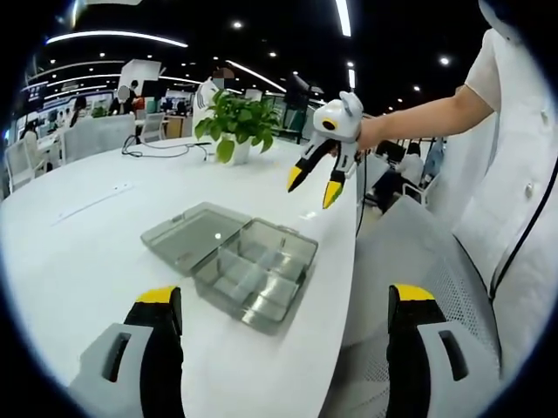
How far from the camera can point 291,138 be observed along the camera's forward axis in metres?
2.072

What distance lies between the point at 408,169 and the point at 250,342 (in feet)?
8.885

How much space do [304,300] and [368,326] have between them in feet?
0.336

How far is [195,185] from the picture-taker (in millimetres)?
468

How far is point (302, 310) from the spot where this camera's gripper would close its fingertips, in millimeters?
125

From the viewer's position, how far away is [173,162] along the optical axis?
0.604m

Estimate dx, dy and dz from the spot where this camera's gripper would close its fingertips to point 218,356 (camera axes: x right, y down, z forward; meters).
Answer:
(-0.070, 0.095, 0.017)

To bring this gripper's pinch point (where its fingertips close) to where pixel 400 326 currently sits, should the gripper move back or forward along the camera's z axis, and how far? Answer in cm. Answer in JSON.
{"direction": "back", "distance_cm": 5.8}

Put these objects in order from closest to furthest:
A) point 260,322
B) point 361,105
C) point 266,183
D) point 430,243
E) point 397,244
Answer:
1. point 260,322
2. point 430,243
3. point 361,105
4. point 397,244
5. point 266,183

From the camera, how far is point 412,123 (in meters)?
0.273

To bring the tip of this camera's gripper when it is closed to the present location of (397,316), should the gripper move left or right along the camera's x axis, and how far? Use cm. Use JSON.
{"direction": "right", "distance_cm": 5.2}

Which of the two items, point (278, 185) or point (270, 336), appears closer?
point (270, 336)

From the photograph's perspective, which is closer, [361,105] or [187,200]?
[361,105]

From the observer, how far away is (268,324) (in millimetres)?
184

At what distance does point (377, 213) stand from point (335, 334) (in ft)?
9.023

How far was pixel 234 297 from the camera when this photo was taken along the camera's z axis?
20.8 cm

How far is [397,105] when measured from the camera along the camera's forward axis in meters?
3.845

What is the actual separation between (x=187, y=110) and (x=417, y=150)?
17.571 ft

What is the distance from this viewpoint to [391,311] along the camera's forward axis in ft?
0.248

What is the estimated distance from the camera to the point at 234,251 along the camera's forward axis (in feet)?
0.868

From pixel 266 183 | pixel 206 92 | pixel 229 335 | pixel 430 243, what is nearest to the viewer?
pixel 229 335

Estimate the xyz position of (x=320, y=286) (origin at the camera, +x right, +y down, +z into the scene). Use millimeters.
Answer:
(57, 121, 256)

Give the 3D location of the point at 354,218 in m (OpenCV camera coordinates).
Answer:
(0.208, 0.031, 0.507)

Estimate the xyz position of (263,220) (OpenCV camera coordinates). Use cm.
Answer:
(-3.2, 2.2, 30.5)

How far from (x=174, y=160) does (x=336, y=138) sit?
626 mm

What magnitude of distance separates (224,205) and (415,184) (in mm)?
2535
